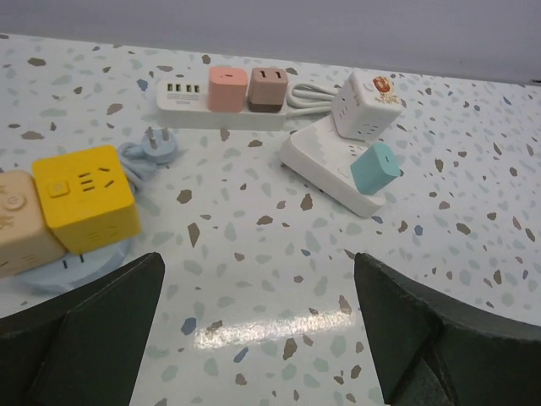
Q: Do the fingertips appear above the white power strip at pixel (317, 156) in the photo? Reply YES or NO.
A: NO.
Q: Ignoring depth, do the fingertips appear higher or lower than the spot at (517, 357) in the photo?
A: Higher.
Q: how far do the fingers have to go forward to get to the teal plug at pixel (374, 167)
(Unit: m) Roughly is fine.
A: 0.18
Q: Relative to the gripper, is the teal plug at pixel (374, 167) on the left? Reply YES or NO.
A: NO.
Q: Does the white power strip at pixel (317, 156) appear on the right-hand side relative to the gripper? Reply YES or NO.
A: YES.
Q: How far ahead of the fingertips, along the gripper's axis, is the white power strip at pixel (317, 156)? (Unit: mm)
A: 207
